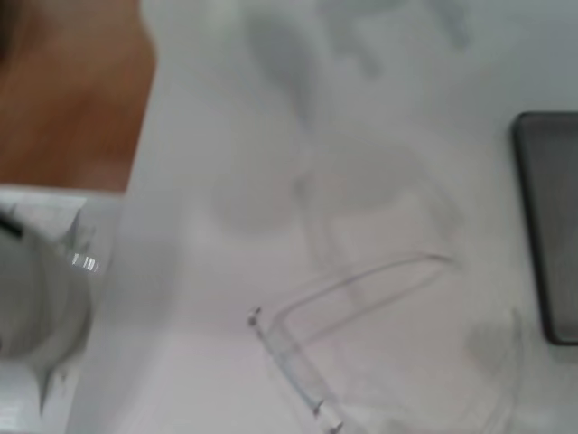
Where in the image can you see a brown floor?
[73, 91]

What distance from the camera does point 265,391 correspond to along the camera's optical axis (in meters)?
0.352

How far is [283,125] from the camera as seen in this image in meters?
0.403

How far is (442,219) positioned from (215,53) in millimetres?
209

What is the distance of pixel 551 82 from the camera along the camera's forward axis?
1.350ft

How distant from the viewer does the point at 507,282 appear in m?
0.376

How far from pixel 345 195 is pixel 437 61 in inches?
5.07

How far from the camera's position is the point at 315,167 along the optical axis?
1.292 ft

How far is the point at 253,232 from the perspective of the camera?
38.0 cm

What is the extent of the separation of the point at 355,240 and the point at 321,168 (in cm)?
5.8

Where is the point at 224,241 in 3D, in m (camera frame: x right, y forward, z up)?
(-0.049, 0.377, -0.016)

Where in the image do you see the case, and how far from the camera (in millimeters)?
(548, 226), 382 millimeters

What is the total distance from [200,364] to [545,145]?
0.935ft

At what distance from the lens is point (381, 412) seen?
35.1 centimetres

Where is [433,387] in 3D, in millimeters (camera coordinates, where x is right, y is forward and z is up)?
(89, 356, -109)

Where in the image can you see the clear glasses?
(289,362)

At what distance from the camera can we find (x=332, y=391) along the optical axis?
35.4cm
